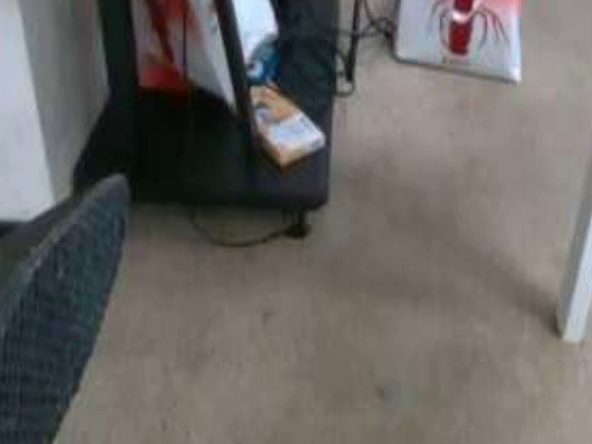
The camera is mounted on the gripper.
Q: Is the spot at pixel (497, 278) nearer to the camera than the spot at pixel (38, 418), or the other way round?
A: spot at pixel (38, 418)
Q: Find the distance between the spot at pixel (99, 441) and the camera. Measure in cm.
A: 93.3
Q: Answer this for the image: the spot at pixel (214, 165) closer to the camera than the spot at pixel (160, 349)? True or false?
A: false
Q: Hey, which is nearer the camera, the spot at pixel (99, 53) or the spot at pixel (405, 296)?
A: spot at pixel (405, 296)
Q: Let me check the distance from the spot at pixel (405, 296) to the spot at pixel (497, 278). Measure in cm.
A: 16.3
